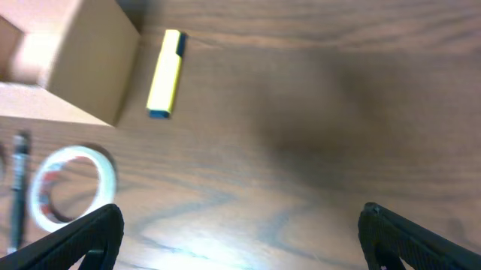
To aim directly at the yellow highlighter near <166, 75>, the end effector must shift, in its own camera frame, up.
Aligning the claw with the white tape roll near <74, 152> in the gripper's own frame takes 19 cm to the left and 7 cm down.
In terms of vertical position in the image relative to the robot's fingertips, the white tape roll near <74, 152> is further up.
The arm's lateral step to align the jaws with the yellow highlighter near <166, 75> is 9 cm to the left.
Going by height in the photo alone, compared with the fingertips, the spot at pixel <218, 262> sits lower.
